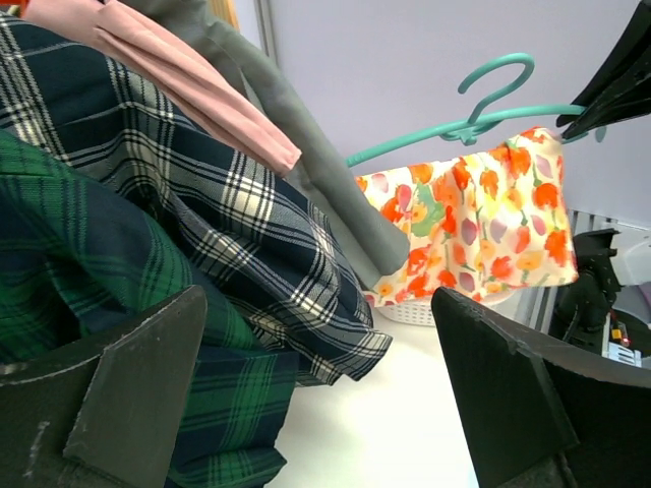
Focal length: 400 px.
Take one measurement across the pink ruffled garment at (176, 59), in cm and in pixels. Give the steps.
Real size ~ 4.1 cm
Endpoints: (159, 87), (187, 43)
Size in the image = sqrt((187 - 159)**2 + (87 - 43)**2) = 52 px
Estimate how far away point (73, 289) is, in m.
0.232
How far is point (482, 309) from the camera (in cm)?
12.0
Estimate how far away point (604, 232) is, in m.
0.542
